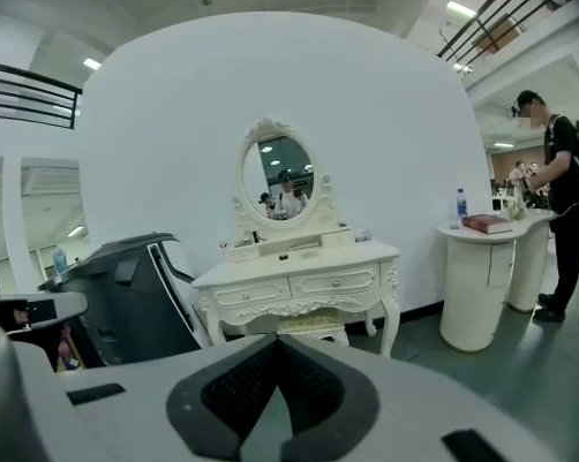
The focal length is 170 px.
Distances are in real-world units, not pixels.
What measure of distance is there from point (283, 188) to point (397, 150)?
0.782 m

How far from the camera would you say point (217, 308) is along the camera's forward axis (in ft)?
2.510

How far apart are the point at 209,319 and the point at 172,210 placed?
0.799m

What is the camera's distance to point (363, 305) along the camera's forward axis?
694mm

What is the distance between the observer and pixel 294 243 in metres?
1.042

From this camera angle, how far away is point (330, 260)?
72.8cm

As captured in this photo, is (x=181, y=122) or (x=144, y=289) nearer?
(x=144, y=289)

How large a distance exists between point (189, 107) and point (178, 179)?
0.536m

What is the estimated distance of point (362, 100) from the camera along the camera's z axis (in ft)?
3.229

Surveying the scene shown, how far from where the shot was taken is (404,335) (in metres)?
1.016

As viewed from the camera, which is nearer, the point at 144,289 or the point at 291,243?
the point at 144,289

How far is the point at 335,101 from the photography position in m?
0.997

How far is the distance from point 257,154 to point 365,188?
0.708 metres

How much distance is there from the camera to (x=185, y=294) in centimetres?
87.1

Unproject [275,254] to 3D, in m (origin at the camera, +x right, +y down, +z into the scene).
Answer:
(-0.086, 0.138, 1.035)

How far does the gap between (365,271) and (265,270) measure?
43.4 cm

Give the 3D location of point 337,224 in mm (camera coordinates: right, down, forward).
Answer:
(291, -45, 1053)

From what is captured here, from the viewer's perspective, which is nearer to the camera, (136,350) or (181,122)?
(136,350)

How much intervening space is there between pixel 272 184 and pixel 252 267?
0.559 metres

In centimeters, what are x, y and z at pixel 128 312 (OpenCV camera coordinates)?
(-68.6, 33.3, 51.5)

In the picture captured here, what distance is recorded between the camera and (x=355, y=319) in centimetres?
118.9
